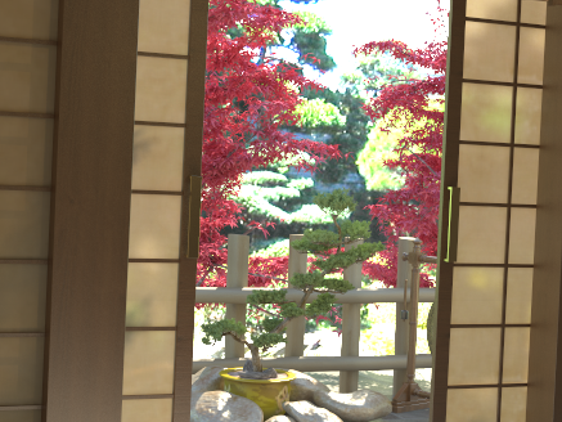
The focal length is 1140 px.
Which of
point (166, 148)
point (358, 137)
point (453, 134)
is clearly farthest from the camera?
point (358, 137)

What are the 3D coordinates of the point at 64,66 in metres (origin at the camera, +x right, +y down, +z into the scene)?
(-0.73, -0.49, 3.81)

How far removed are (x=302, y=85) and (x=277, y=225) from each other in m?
3.07

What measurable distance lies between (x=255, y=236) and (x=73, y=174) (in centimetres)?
709

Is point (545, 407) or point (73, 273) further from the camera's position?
point (545, 407)

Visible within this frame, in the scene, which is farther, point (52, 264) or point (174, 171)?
point (174, 171)

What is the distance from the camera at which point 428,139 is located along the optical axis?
358 inches

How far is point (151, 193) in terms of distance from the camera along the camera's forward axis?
4.15 m

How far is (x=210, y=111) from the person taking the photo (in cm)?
734

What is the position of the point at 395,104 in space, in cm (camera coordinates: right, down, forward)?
(100, -93, 994)

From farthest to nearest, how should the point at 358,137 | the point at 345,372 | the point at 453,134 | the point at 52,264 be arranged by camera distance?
the point at 358,137, the point at 345,372, the point at 453,134, the point at 52,264

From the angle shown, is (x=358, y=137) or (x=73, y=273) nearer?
(x=73, y=273)

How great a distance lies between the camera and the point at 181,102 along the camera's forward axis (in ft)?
13.7

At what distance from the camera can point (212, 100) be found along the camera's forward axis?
7957 millimetres

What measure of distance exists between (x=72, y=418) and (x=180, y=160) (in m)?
1.00

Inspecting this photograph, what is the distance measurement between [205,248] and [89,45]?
3966 mm

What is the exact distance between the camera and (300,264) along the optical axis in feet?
23.6

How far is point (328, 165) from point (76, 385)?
288 inches

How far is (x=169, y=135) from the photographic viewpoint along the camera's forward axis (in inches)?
164

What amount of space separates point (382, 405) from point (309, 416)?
0.58m

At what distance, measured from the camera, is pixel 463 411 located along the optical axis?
15.4ft

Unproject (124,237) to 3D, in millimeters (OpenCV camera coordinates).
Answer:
(-540, 90, 3921)

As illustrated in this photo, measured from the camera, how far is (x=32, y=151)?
12.7 ft
